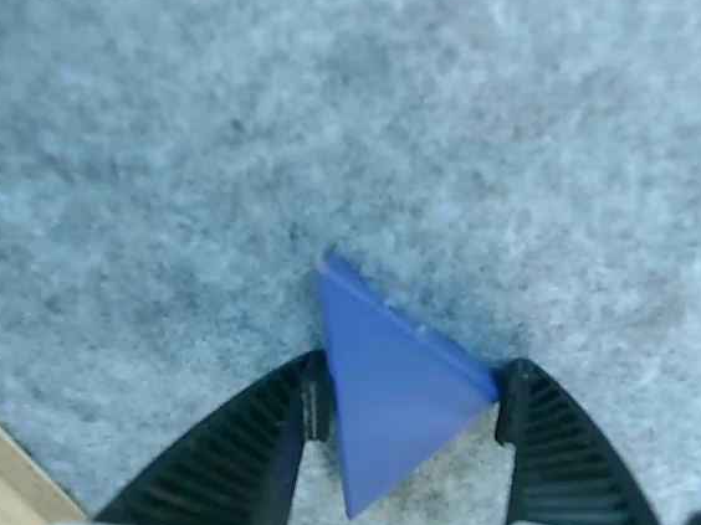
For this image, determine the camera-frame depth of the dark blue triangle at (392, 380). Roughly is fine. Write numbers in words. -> eleven centimetres
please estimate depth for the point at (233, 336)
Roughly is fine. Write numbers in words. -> eleven centimetres
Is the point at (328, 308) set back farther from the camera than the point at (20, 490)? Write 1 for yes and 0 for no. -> 0
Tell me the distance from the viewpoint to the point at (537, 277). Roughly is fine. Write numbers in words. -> ten centimetres
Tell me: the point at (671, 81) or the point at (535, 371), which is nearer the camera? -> the point at (671, 81)
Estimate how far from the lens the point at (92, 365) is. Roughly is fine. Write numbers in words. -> twelve centimetres
